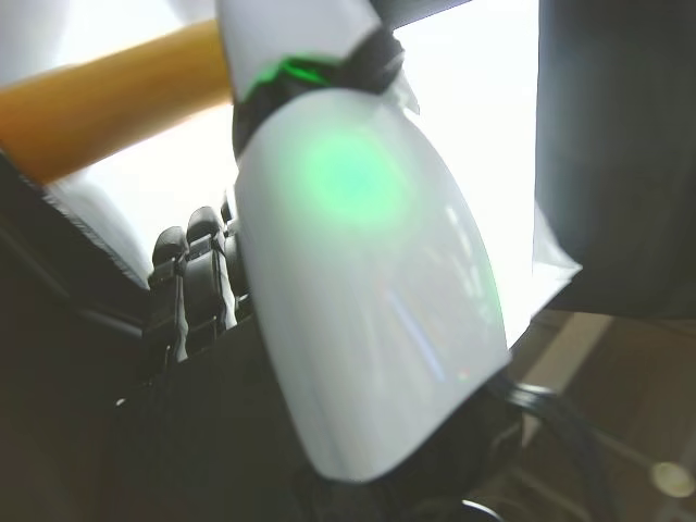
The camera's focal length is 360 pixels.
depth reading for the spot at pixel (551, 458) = 6.7 ft
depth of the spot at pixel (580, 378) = 7.1 ft
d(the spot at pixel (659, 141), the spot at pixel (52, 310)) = 2.9 ft
